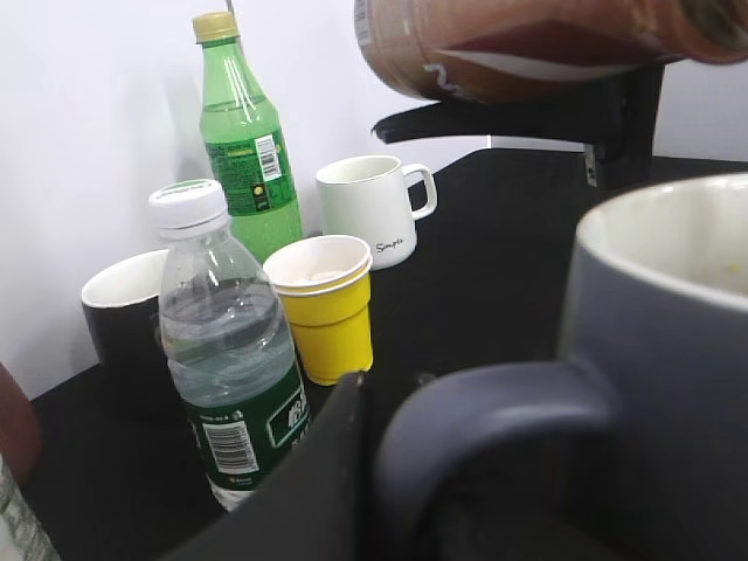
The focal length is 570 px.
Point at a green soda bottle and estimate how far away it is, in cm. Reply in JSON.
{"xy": [247, 133], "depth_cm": 42.8}
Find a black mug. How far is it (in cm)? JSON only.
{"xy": [123, 317], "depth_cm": 35.4}
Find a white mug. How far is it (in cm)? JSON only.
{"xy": [368, 209], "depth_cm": 51.1}
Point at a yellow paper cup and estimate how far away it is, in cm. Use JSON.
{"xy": [325, 306], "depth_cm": 35.3}
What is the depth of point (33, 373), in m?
0.42
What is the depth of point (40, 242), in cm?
41.5
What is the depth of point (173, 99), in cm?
47.5
